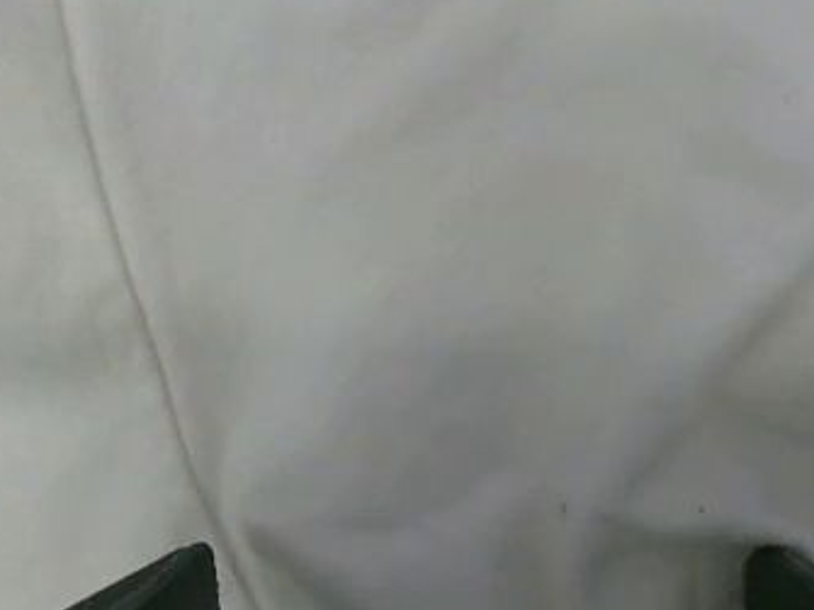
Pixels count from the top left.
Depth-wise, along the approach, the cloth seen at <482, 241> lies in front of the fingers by 34 mm.
